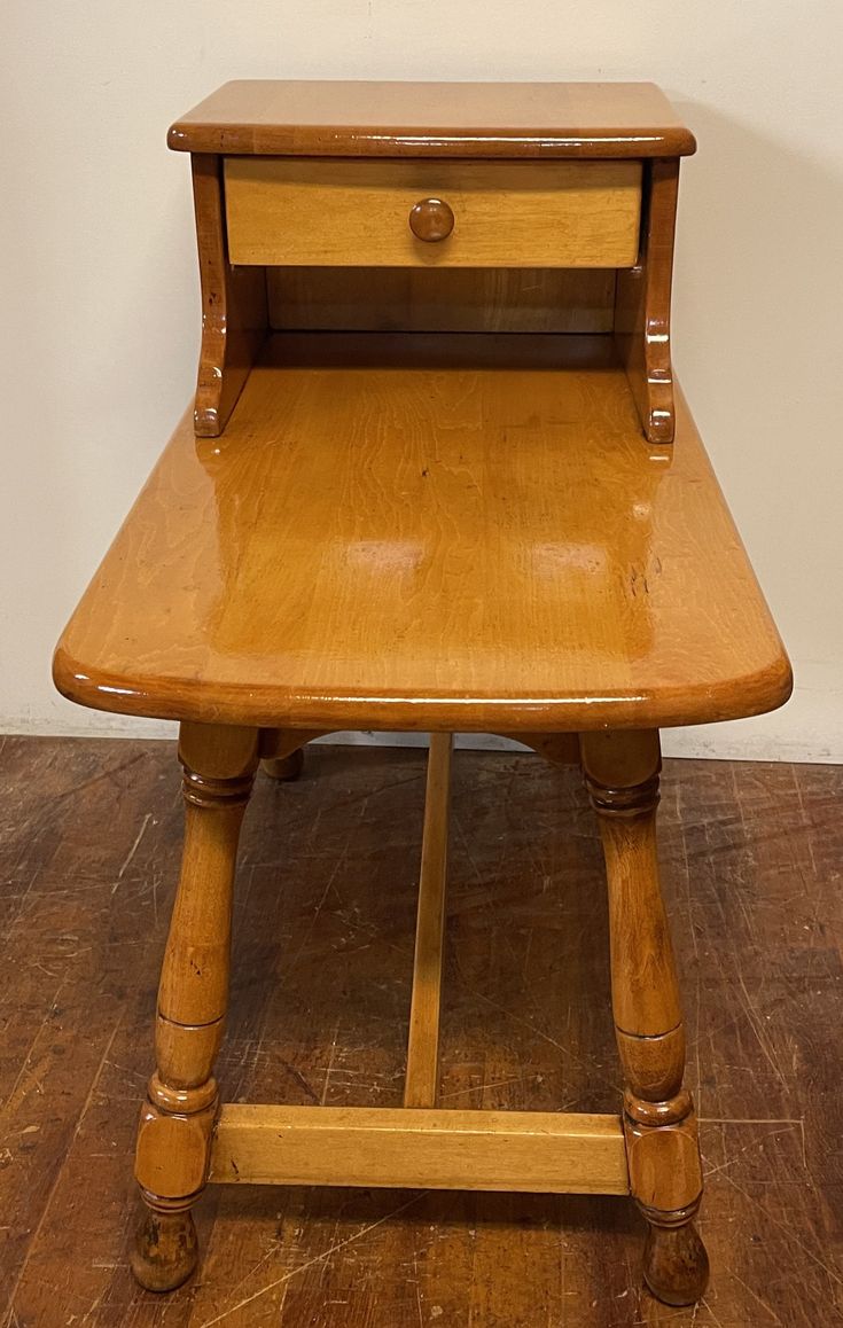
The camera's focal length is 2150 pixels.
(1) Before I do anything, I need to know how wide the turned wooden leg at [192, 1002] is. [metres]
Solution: About 0.046 m
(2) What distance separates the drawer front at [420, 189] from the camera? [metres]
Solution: About 1.611 m
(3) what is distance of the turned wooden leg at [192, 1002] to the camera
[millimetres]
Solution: About 1538 mm
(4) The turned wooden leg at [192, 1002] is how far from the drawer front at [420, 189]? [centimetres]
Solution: About 62.5 cm
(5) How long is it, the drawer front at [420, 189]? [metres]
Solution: About 0.309 m
